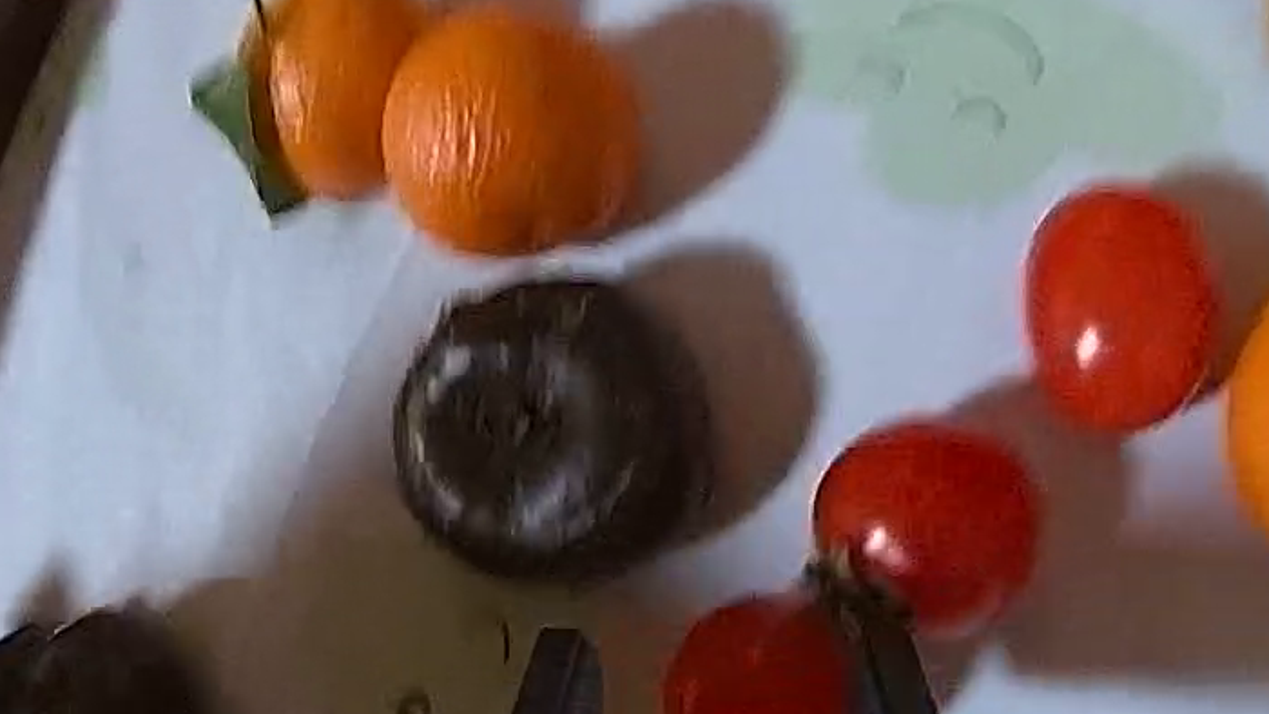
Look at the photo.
distance camera to the red cherry tomato seen at <929, 510> ... 127 millimeters.
width (the red cherry tomato seen at <929, 510>) ... 27 millimeters.
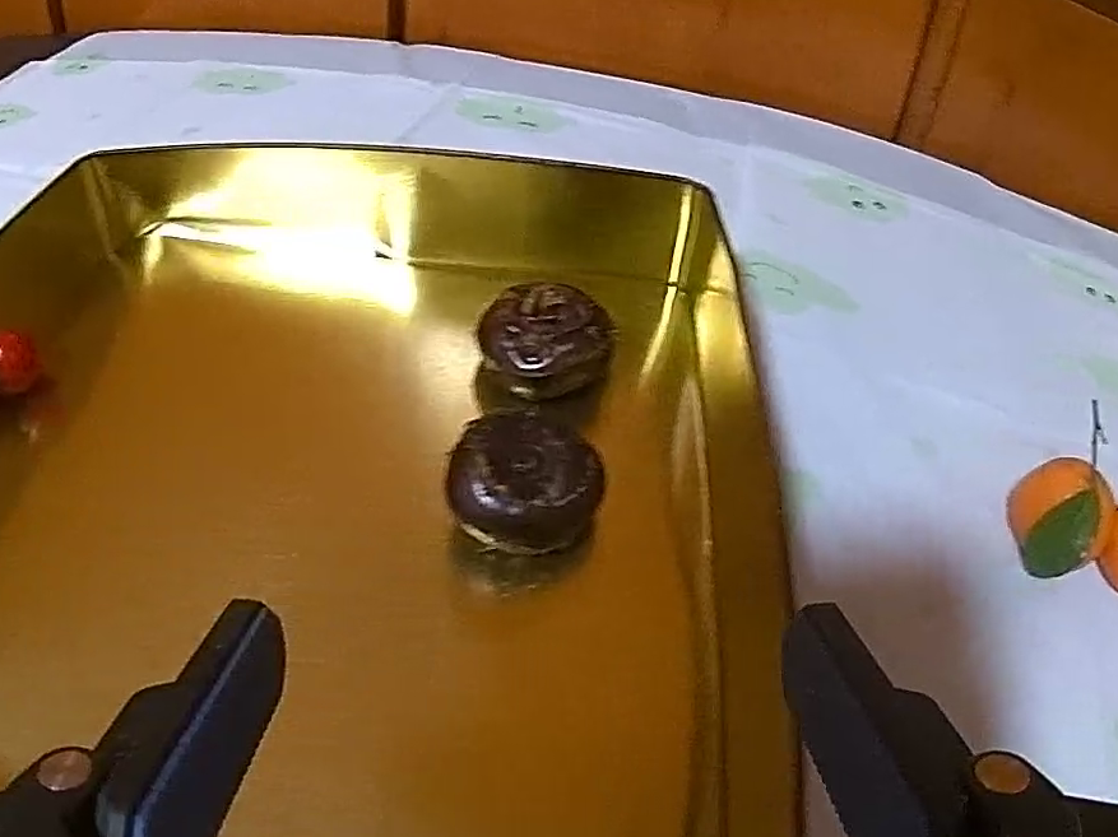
distance camera to the dark brown round fruit seen at <525, 483> ... 212 millimeters.
width (the dark brown round fruit seen at <525, 483>) ... 43 millimeters.
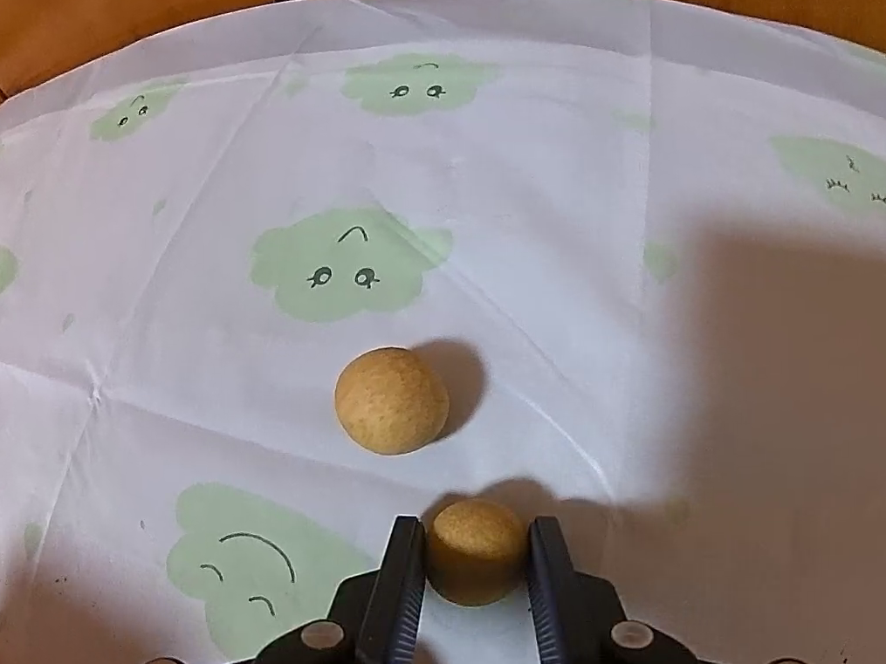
distance camera to the small tan round fruit seen at <391, 400> ... 120 millimeters.
width (the small tan round fruit seen at <391, 400>) ... 25 millimeters.
